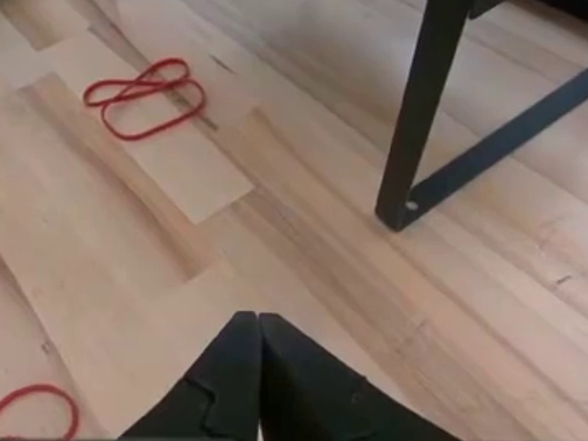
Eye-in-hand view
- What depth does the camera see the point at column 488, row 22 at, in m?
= 0.386
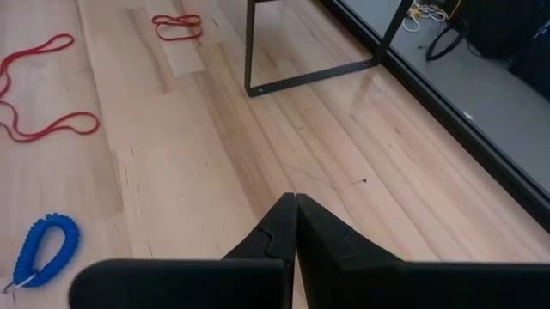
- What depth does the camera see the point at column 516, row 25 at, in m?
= 1.722
